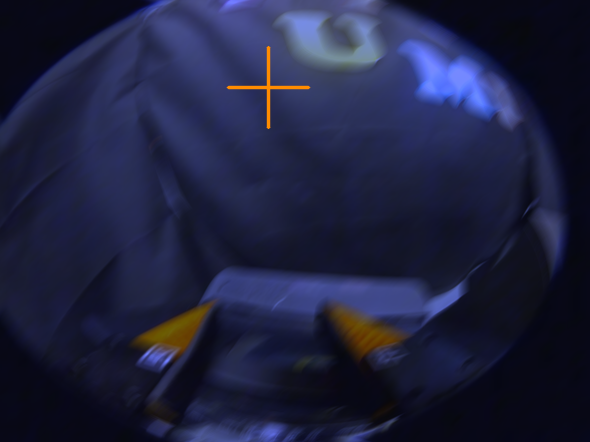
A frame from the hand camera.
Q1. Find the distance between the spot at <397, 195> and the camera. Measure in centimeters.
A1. The distance from the camera to the spot at <397, 195> is 45.4 cm.

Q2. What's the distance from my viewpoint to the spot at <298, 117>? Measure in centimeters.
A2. The camera is separated from the spot at <298, 117> by 36.1 cm.

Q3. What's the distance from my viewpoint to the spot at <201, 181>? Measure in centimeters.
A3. The distance between the lens and the spot at <201, 181> is 44.2 cm.

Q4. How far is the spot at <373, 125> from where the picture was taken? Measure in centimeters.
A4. The distance from the camera to the spot at <373, 125> comes out to 36.2 cm.

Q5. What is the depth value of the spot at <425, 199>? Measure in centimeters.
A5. The spot at <425, 199> has a depth from the camera of 45.4 cm.

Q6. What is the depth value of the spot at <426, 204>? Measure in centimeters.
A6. The camera depth at the spot at <426, 204> is 46.2 cm.

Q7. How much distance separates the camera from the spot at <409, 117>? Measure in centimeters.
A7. The distance from the camera to the spot at <409, 117> comes out to 33.9 cm.

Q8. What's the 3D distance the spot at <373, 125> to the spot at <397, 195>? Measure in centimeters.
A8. The segment joining the spot at <373, 125> and the spot at <397, 195> has a length of 20.7 cm.

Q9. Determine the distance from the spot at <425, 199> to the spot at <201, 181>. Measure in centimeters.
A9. The actual distance between the spot at <425, 199> and the spot at <201, 181> is close to 59.4 cm.

